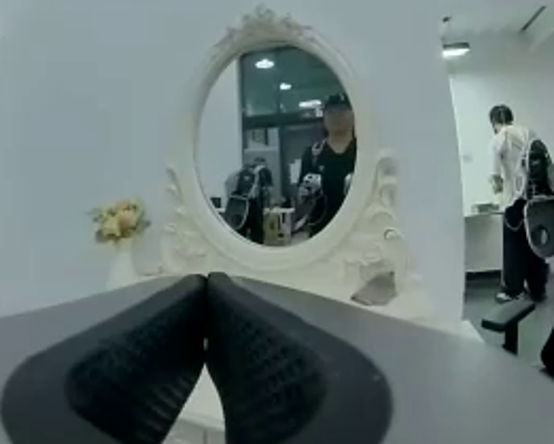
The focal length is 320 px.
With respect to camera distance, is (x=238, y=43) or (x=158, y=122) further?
(x=158, y=122)

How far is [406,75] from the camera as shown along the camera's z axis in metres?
0.763

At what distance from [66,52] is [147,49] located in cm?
43.4

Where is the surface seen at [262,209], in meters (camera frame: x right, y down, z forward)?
(-0.040, -0.034, 0.914)

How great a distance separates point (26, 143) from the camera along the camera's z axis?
42.50 inches

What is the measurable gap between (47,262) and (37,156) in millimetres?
436

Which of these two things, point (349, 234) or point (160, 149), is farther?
point (160, 149)

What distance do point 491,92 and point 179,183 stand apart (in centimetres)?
366.3

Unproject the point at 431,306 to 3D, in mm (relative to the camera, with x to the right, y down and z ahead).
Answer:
(375, 217, 807)

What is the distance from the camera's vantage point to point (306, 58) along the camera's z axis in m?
0.818

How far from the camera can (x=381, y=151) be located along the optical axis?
78.9cm

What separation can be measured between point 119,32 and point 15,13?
843 millimetres

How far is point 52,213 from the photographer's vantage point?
1.074m

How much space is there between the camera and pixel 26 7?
1026mm

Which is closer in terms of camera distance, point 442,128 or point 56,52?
point 442,128

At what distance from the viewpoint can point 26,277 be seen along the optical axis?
1.158m

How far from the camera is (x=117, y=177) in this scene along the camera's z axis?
0.977 metres

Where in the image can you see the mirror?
(298, 147)
